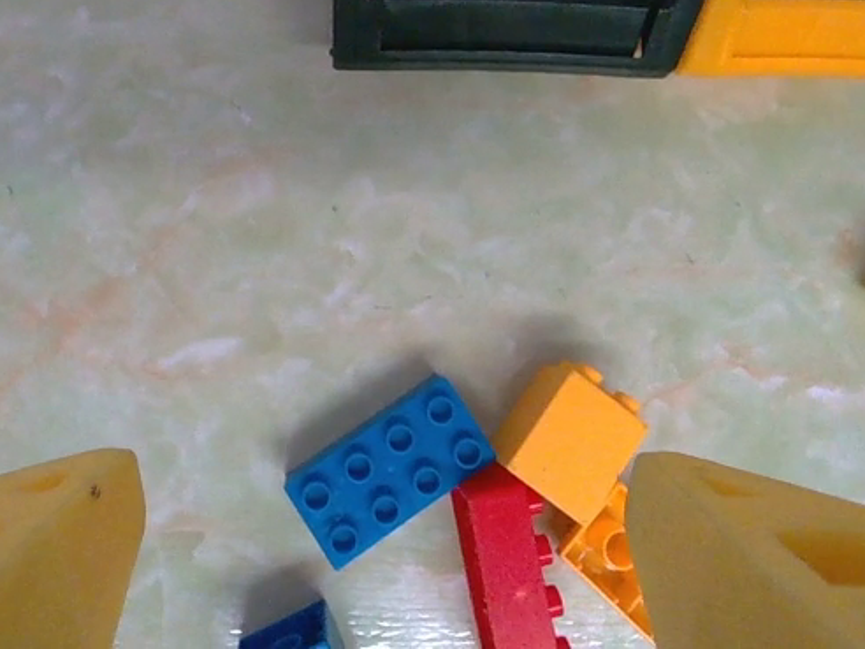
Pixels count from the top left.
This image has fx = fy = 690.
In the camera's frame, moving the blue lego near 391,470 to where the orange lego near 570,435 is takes 57 millimeters to the right, 13 millimeters up and 4 millimeters back.
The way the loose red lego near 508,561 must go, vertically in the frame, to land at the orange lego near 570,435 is up.
